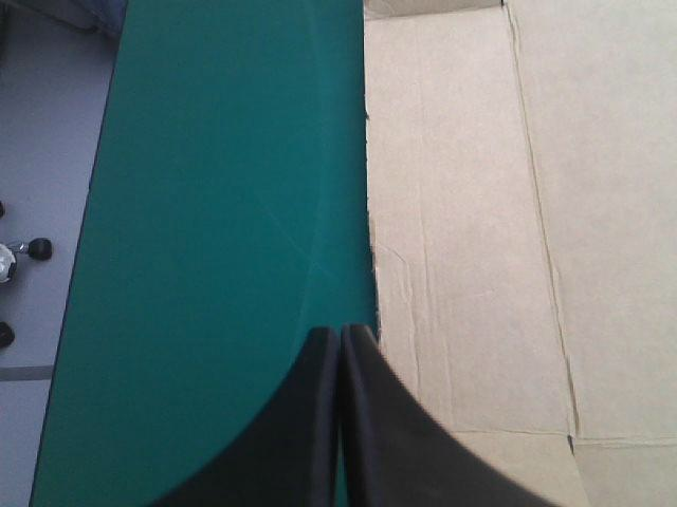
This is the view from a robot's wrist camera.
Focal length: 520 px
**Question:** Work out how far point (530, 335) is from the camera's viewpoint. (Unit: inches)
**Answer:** Around 11.0 in.

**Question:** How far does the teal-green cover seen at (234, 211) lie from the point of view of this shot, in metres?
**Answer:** Depth: 0.354 m.

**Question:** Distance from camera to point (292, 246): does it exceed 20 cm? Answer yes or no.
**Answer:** yes

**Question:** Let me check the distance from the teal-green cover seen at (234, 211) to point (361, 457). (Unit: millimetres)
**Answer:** Roughly 295 mm in a straight line.

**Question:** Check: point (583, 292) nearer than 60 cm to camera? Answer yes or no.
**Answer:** yes

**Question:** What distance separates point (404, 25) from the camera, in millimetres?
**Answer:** Point (404, 25) sits about 374 mm away.

